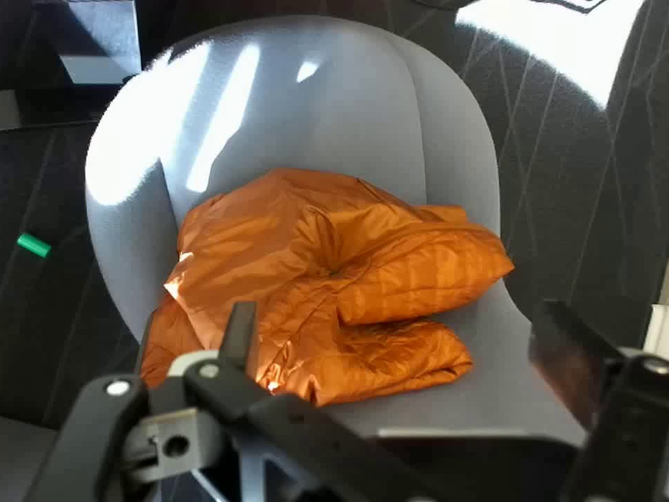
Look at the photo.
measured depth of point (x=56, y=367) (inches): 44.0
the material near (x=304, y=279) compared to the chair near (x=340, y=98), nearer: material
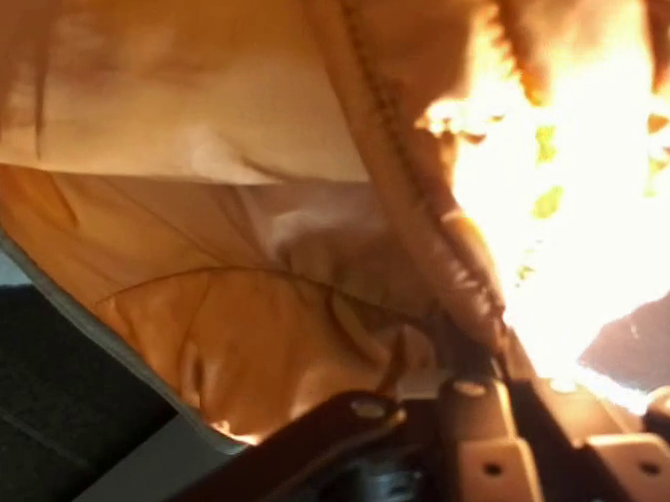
measured depth of point (x=254, y=86) (inches): 5.6
point (x=491, y=164) compared to point (x=304, y=477), nearer: point (x=304, y=477)
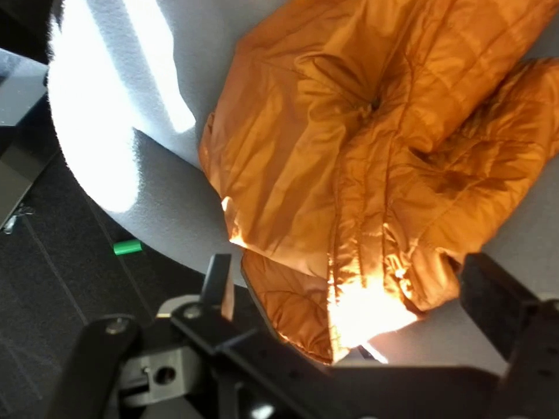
measured depth of the crumpled orange-brown quilted cloth near (x=297, y=145) (inches): 18.3
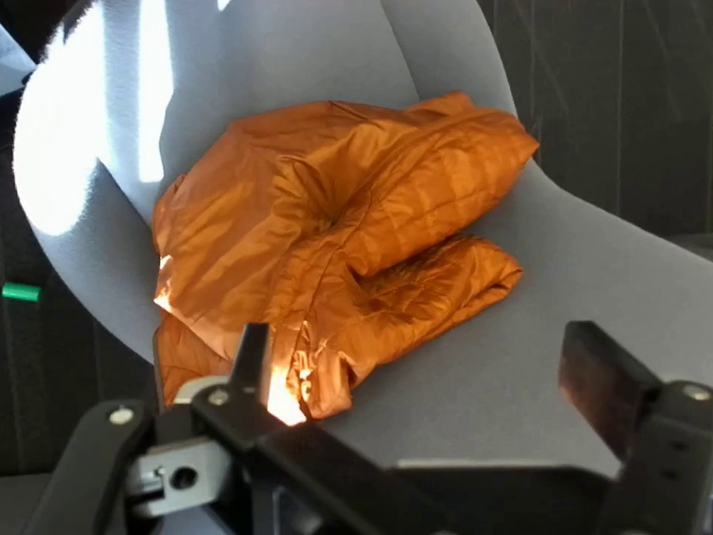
measured depth of point (x=485, y=435) (inches): 22.7
